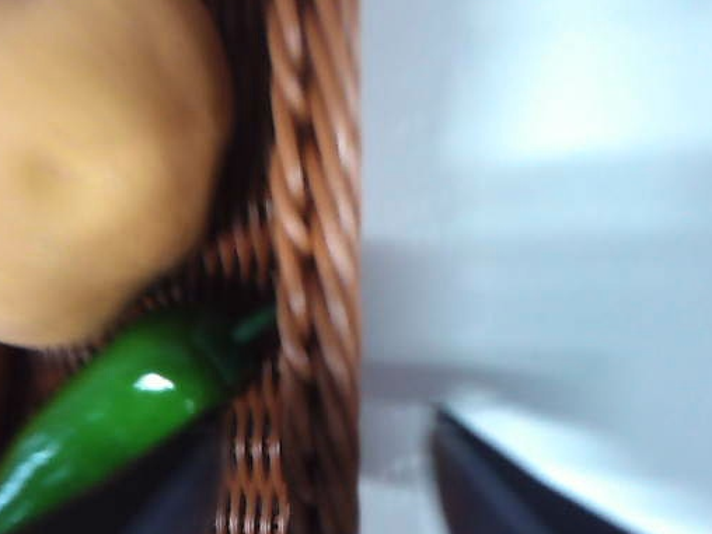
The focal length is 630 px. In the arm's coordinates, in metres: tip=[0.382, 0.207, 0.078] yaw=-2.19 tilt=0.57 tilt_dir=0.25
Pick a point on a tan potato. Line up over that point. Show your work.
Tan potato: at (59, 129)
Spot straight below the gripper: (332, 451)
Error right in the image ≈ -0.042 m
Error up in the image ≈ 0.059 m
Image right, in the arm's axes = (cos(yaw), sin(yaw)) = (cos(-2.19), sin(-2.19)) = (-0.580, -0.814)
Image up, in the arm's axes = (-sin(yaw), cos(yaw)) = (0.814, -0.580)
Move = error right × image right + error up × image up = -0.042 × (-0.580, -0.814) + 0.059 × (0.814, -0.580) = (0.072, 0.000) m
New position = tip + move = (0.382, 0.207) + (0.072, 0.000) = (0.454, 0.207) m
Length of the move = √(0.072² + 0.000²) = 0.072 m
Already lined up (within 0.02 m)? 0.072 ≥ 0.02, so no
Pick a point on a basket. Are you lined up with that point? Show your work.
Basket: at (283, 241)
Spot straight below the gripper: (332, 451)
Error right in the image ≈ -0.005 m
Error up in the image ≈ 0.040 m
Image right, in the arm's axes = (cos(yaw), sin(yaw)) = (cos(-2.19), sin(-2.19)) = (-0.580, -0.814)
Image up, in the arm's axes = (-sin(yaw), cos(yaw)) = (0.814, -0.580)
Move = error right × image right + error up × image up = -0.005 × (-0.580, -0.814) + 0.040 × (0.814, -0.580) = (0.035, -0.019) m
New position = tip + move = (0.382, 0.207) + (0.035, -0.019) = (0.417, 0.188) m
Length of the move = √(0.035² + (-0.019)²) = 0.040 m
Lined up (within 0.02 m)? 0.040 ≥ 0.02, so no
